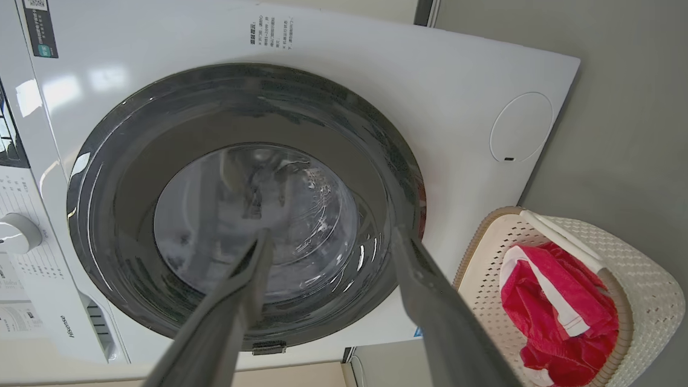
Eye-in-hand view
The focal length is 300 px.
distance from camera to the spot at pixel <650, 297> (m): 0.296
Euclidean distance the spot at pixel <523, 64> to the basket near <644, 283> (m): 0.302
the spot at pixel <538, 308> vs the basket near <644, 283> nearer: basket near <644, 283>
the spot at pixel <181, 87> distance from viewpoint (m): 0.298
